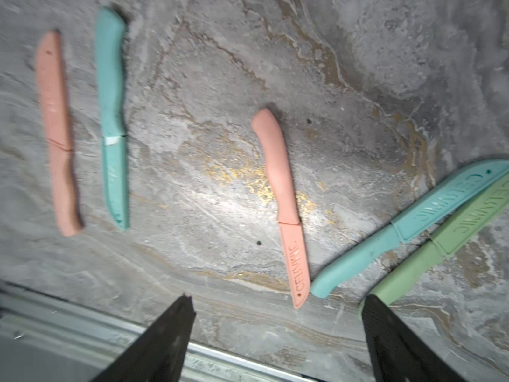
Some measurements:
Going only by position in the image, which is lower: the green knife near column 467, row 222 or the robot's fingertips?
The robot's fingertips

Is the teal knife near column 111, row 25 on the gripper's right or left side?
Left

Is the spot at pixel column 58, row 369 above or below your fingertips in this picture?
Below

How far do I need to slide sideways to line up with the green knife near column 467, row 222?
Right 14.2 centimeters

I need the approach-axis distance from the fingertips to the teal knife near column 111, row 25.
12.2 centimeters

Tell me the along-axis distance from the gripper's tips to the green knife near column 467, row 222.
7.2 centimeters

